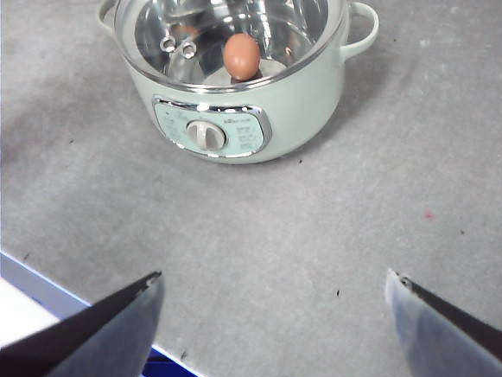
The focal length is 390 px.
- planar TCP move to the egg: 0.044 metres left, 0.073 metres up
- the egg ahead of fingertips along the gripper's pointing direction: 0.353 metres
